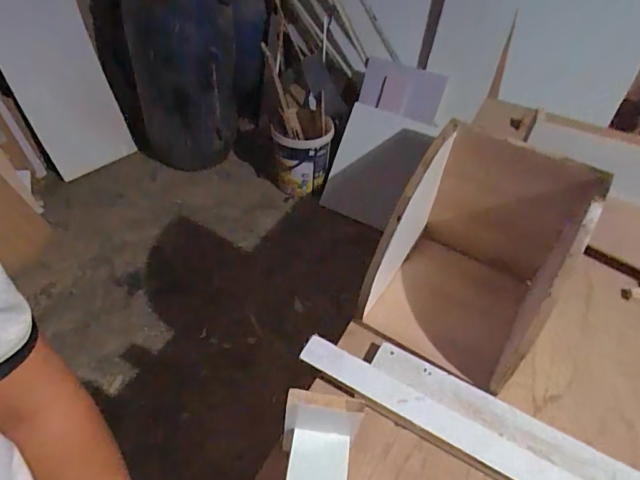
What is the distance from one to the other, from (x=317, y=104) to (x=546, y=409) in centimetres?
170.2

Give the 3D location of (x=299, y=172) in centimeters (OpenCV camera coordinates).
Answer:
(-9.8, -31.6, 196.4)

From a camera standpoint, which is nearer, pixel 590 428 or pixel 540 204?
pixel 590 428

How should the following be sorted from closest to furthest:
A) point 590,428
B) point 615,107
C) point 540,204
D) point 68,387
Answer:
point 68,387 → point 590,428 → point 540,204 → point 615,107

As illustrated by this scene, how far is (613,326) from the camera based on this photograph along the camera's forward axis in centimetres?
83.5

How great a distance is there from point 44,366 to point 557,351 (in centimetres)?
82.7

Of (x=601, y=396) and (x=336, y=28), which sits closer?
(x=601, y=396)

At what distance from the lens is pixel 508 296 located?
2.765ft

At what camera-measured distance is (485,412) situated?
70.0 centimetres

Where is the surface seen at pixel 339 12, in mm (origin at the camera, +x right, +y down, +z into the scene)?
(84, -1003, 1856)

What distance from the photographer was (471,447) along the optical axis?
0.649 m

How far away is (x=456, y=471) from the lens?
0.660 m

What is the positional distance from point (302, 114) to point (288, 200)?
0.416m

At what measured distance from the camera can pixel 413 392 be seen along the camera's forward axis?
0.705m

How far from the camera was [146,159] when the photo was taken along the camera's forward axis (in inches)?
81.53

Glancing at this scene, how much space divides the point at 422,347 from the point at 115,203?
173.6 cm

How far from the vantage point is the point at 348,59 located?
1.983 metres

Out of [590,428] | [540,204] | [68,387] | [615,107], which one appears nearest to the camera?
[68,387]

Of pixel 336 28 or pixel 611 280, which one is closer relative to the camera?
pixel 611 280

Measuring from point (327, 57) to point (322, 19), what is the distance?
0.548ft

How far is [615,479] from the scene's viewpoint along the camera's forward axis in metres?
0.620

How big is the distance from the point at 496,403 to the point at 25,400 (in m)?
0.665

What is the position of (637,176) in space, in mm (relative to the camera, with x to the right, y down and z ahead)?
(750, -150, 994)
